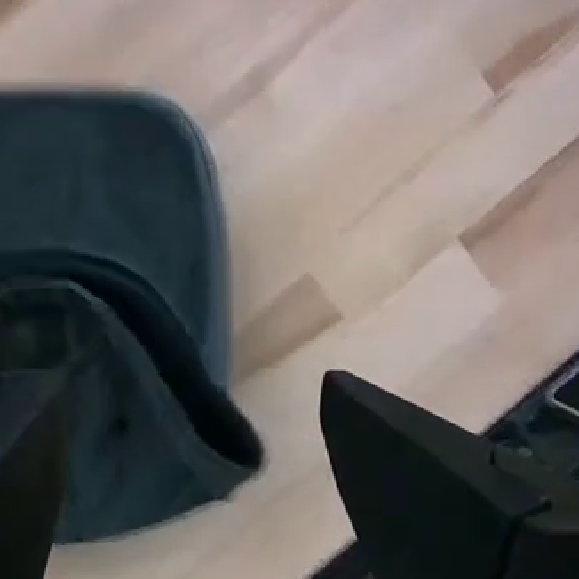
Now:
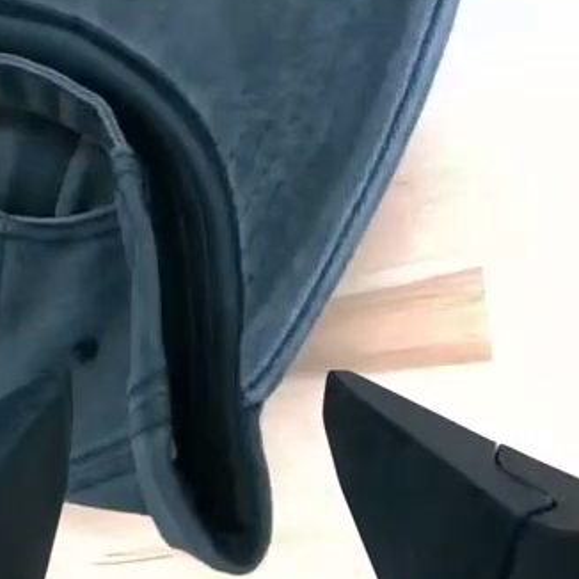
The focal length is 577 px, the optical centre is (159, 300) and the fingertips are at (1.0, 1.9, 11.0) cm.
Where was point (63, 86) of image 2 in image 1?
[47, 287]
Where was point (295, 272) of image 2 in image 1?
[211, 321]
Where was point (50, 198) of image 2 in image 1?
[63, 345]
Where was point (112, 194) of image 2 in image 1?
[99, 328]
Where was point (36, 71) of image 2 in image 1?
[31, 286]
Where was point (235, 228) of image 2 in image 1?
[174, 316]
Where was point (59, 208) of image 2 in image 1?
[71, 350]
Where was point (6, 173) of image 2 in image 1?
[32, 343]
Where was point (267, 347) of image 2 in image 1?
[213, 362]
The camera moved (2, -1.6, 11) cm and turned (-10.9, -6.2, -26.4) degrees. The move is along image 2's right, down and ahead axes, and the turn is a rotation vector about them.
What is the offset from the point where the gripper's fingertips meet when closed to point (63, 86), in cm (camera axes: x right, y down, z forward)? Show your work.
Same point in image 1: (47, 287)
Lens distortion: small
Without the rotation = (47, 287) rotated by (10.9, 6.2, 26.4) degrees = (149, 145)
Shift in x = 149 - 63 = 86 px
Pixels from centre = 149 - 159 = -10 px
Depth = (focal length * move right - pixels from centre * move ahead) / shift = (577 * 2 - (-10) * 11) / 86 = (1154 - (-110)) / 86 = 1264 / 86 = 14.7 cm
Right of the camera = (x - centre x) * depth / focal length = (63 - 159) * 14.7 / 577 = -2.4 cm
Down from the camera = (y - centre y) * depth / focal length = (86 - 300) * 14.7 / 577 = -5.5 cm
Offset = (right, down, depth) - fingertips = (-2.4, -5.5, 14.7) - (1.0, 1.9, 11.0) = (-3.4, -7.4, 3.7) cm
Between the fingers? no
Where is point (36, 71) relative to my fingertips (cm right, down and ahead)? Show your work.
Same point in image 1: (31, 286)
Lens distortion: small
Without the rotation = (31, 286) rotated by (10.9, 6.2, 26.4) degrees = (135, 137)
Shift in x = 135 - 36 = 99 px
Pixels from centre = 135 - 159 = -24 px
Depth = (focal length * move right - pixels from centre * move ahead) / shift = (577 * 2 - (-24) * 11) / 99 = (1154 - (-264)) / 99 = 1418 / 99 = 14.3 cm
Right of the camera = (x - centre x) * depth / focal length = (36 - 159) * 14.3 / 577 = -3.0 cm
Down from the camera = (y - centre y) * depth / focal length = (71 - 300) * 14.3 / 577 = -5.7 cm
Offset = (right, down, depth) - fingertips = (-3.0, -5.7, 14.3) - (1.0, 1.9, 11.0) = (-4.0, -7.6, 3.3) cm
Between the fingers? no
